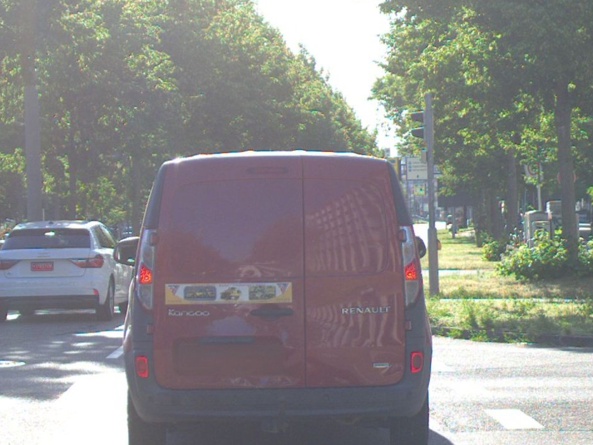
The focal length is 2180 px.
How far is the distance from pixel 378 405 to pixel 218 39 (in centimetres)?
4906

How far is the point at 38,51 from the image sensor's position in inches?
1677

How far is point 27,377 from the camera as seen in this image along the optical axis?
63.2 ft

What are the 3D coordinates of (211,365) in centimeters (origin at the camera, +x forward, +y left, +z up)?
(1170, 45, -76)

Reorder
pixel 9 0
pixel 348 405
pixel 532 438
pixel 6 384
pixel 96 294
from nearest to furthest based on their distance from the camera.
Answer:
1. pixel 348 405
2. pixel 532 438
3. pixel 6 384
4. pixel 96 294
5. pixel 9 0

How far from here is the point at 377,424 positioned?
38.2 ft

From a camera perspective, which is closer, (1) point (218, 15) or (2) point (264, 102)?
(1) point (218, 15)

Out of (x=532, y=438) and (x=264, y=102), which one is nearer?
(x=532, y=438)

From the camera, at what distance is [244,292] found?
11.7 m

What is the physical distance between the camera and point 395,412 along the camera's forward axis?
11.6 metres

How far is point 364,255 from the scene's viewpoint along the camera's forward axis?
11.7 m

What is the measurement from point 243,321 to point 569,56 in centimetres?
2604

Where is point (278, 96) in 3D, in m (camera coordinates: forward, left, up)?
(79.62, 0.66, 4.56)

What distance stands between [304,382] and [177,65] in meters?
48.3

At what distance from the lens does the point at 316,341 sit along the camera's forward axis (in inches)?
460

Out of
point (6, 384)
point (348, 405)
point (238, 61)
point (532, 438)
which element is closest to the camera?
point (348, 405)

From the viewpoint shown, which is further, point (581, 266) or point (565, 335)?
point (581, 266)

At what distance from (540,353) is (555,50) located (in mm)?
15203

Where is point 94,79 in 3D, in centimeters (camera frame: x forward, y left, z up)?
(4287, 396, 278)

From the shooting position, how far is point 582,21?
121 ft

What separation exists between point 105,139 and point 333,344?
39.1m

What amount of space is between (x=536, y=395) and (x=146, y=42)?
34.1 m

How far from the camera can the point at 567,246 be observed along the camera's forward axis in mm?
40209
